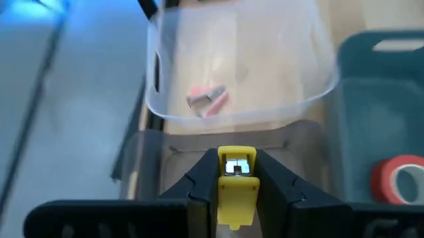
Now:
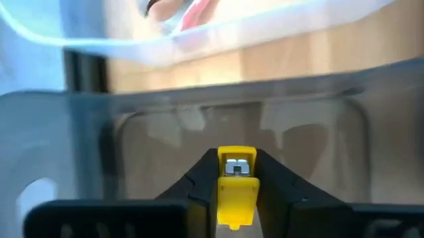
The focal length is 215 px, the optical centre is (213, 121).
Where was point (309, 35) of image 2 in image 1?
[269, 123]
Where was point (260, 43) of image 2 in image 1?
[245, 125]
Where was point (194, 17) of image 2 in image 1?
[213, 110]
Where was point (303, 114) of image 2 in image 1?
hidden
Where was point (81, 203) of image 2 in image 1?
on the gripper
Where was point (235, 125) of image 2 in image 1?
hidden
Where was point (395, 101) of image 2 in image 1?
[313, 160]
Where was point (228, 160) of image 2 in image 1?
moved
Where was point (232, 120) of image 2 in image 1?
hidden
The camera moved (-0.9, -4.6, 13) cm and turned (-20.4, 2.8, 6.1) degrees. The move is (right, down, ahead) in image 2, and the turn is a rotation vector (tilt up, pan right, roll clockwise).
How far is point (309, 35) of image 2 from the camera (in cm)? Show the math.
In image 1: (269, 123)
Lens distortion: small
Corrected for the turn = (269, 123) rotated by (20.4, -2.8, -6.1) degrees = (257, 38)
Disparity in x = 257 − 309 = -52 px
Pixels from centre = 257 − 213 = 44 px
Depth = (focal length × move right − pixels from centre × move ahead) ÷ disparity = (215 × (-0.9) − 44 × 13) ÷ (-52) = (-193.5 − 572) ÷ (-52) = -765.5 ÷ (-52) = 14.7 cm
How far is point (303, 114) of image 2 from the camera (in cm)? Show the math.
In image 1: hidden, so can't triangulate
Depth by eye ≈ 14.5 cm
